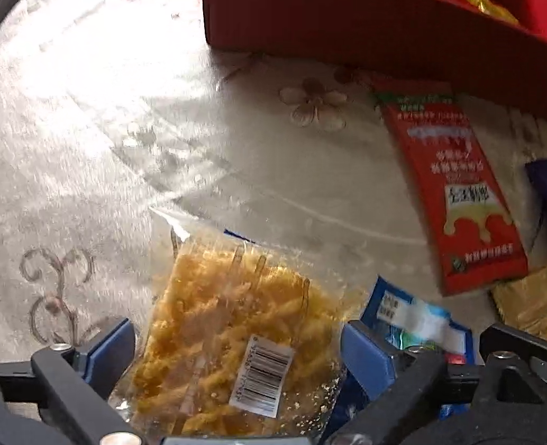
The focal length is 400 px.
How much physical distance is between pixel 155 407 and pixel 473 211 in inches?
6.87

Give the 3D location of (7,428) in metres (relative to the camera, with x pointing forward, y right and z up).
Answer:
(0.051, -0.047, -0.037)

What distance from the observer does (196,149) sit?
0.632 ft

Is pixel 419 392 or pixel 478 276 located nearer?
pixel 419 392

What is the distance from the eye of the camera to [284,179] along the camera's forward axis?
0.628ft

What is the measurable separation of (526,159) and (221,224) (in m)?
0.207

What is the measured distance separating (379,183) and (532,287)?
0.105 meters

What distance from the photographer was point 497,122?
23.4cm

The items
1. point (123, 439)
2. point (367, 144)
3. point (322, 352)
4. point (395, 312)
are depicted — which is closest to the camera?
point (123, 439)

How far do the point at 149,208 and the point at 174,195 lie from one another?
0.51 inches

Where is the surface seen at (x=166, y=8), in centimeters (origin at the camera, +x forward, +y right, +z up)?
(23.9, -7.1, 15.0)

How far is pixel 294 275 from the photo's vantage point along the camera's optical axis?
0.132m

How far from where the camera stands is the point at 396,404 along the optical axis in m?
0.073

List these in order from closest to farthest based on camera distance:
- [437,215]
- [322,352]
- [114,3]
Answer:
[322,352] < [437,215] < [114,3]

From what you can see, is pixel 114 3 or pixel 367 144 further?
pixel 114 3

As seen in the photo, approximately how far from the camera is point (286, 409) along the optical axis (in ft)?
0.387

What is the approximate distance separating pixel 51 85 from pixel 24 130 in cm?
3.6

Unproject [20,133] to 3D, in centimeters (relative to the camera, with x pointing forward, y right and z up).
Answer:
(18.4, -14.0, 5.1)

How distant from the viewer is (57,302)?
15.2 cm

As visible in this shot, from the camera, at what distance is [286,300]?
12.8cm

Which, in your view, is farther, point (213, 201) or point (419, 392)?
point (213, 201)

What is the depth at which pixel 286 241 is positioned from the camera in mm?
178

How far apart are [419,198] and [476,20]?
11.2 centimetres
